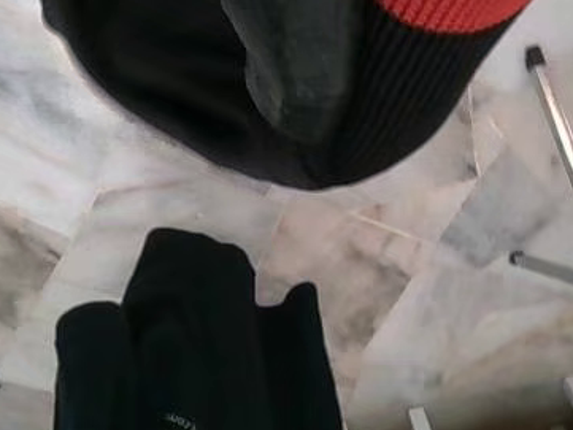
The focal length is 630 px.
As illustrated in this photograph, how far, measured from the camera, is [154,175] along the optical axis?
98.2 cm

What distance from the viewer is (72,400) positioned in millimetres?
592

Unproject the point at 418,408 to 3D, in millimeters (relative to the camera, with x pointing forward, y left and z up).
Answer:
(1467, -306, -447)

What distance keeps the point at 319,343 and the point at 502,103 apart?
468 millimetres

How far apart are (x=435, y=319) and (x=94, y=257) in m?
0.672

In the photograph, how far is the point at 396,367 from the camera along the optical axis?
1.365m

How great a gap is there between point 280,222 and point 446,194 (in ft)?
0.952

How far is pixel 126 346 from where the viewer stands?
0.650 metres

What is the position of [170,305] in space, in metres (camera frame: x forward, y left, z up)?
(0.821, 0.146, -0.115)

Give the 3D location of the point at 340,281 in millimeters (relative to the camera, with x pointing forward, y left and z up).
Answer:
(1180, -102, -123)

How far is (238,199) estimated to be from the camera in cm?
103.1

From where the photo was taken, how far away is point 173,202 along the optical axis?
1017 mm

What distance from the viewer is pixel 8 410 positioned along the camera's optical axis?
4.272ft

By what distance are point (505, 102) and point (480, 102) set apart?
0.043 m

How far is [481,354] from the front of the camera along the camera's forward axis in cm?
138.3

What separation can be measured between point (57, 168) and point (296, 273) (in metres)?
0.444

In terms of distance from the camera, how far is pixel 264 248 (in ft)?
3.623

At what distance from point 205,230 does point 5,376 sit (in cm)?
51.5
